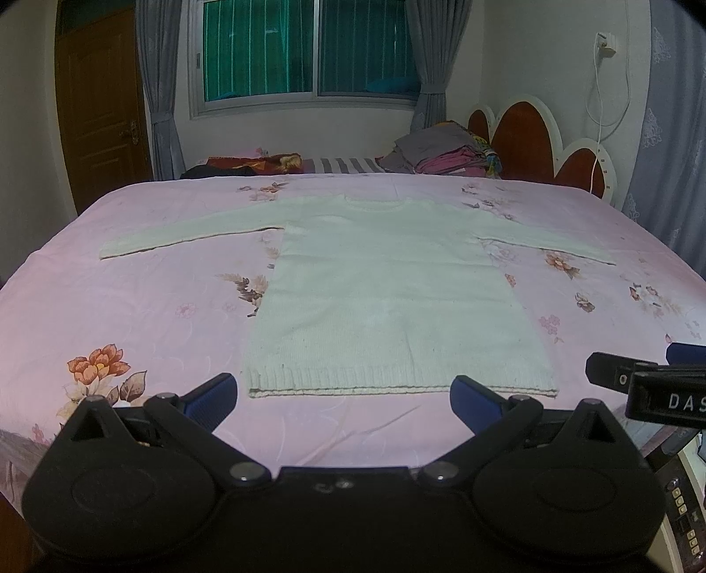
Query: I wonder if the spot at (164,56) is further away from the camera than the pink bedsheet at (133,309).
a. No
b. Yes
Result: b. Yes
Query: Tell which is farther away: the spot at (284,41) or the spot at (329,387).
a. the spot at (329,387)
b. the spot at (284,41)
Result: b. the spot at (284,41)
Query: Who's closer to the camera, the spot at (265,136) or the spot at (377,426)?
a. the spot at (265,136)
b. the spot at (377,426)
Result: b. the spot at (377,426)
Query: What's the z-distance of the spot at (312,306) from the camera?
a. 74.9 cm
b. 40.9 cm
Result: b. 40.9 cm
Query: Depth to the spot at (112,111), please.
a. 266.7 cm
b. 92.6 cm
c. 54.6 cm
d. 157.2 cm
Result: d. 157.2 cm
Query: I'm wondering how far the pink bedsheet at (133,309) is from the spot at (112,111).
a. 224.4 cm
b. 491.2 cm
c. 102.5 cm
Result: a. 224.4 cm
